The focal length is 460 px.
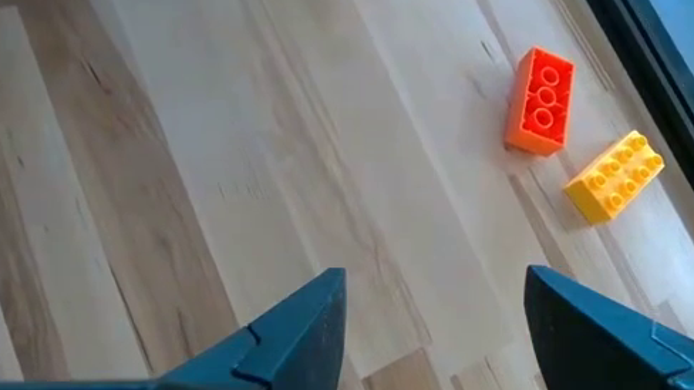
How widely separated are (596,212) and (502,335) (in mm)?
102

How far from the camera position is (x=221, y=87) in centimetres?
26.9

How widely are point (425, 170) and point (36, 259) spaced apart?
0.664 feet

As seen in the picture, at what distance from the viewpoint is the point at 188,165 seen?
0.830 ft

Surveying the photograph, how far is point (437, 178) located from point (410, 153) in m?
0.02

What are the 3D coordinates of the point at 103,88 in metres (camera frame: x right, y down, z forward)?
(-0.126, -0.055, 0.257)

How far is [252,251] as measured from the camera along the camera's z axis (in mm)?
246

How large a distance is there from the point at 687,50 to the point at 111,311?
6.714 ft

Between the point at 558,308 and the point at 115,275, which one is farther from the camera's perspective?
the point at 115,275

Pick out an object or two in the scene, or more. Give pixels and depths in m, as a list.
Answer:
- red block (542, 98): 0.294 m

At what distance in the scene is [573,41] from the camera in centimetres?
33.2

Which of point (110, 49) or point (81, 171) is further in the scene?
point (110, 49)

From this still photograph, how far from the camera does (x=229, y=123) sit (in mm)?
264

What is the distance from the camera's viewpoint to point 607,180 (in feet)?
0.92

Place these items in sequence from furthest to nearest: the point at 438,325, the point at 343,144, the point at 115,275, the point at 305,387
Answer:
the point at 343,144
the point at 438,325
the point at 115,275
the point at 305,387

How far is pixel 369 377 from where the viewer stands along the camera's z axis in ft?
0.78

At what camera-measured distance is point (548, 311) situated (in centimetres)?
8.8

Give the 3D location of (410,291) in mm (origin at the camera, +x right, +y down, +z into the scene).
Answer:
(36, 54, 255)
